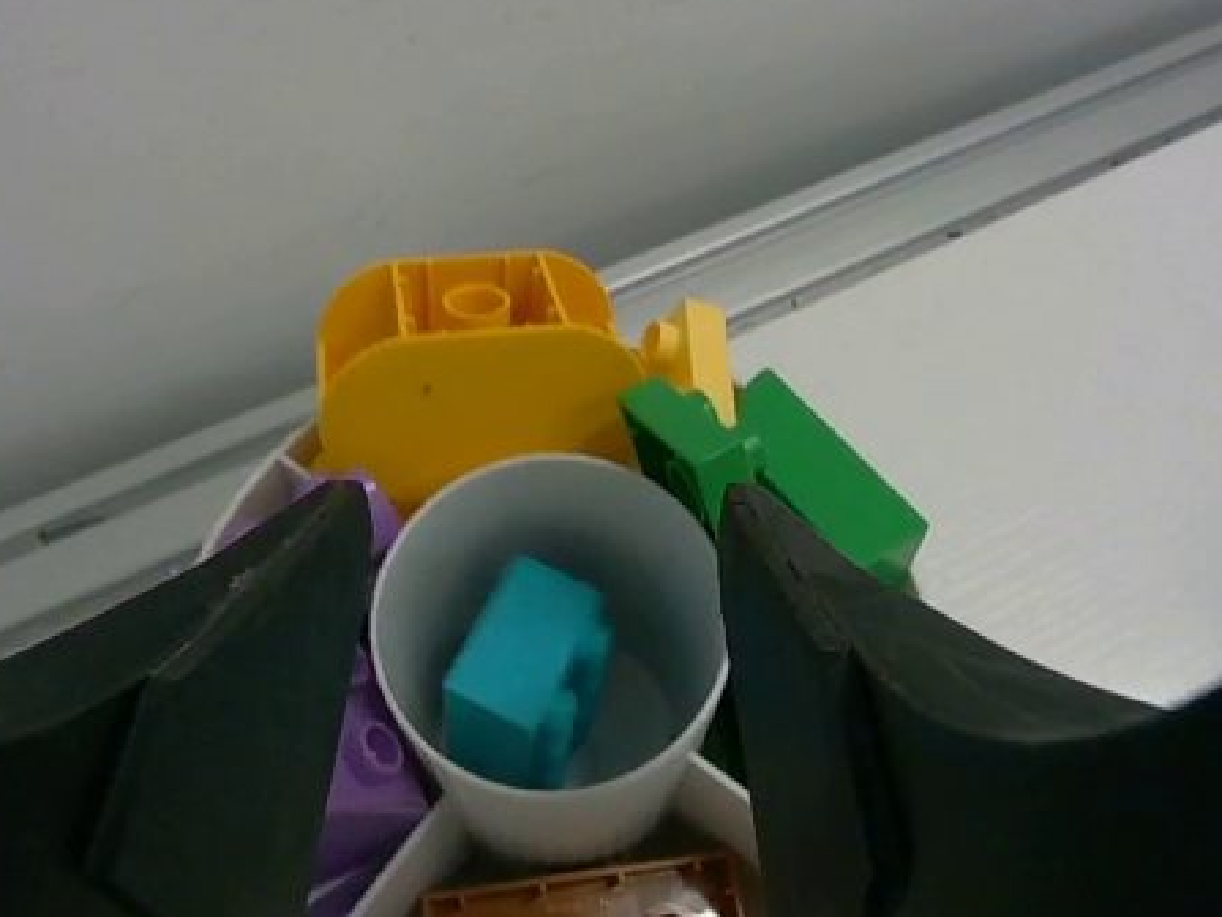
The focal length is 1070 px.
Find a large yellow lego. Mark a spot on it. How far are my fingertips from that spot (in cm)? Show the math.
Where the fingertips would meet: at (538, 506), depth ≈ 14.9 cm
Large yellow lego: at (459, 361), depth ≈ 19.3 cm
Ahead = object depth - fingertip depth = 19.3 - 14.9 = 4.4 cm
Right of the fingertips ≈ -1.6 cm
Down from the fingertips ≈ -2.1 cm
Distance = √(ahead² + right² + down²) = √(4.4² + (-1.6)² + (-2.1)²) = 5.1 cm
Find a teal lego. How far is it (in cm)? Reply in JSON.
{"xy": [522, 686], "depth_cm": 18.0}
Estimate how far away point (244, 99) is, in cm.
28.6
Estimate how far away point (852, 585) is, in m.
0.10
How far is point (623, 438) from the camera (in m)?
0.20
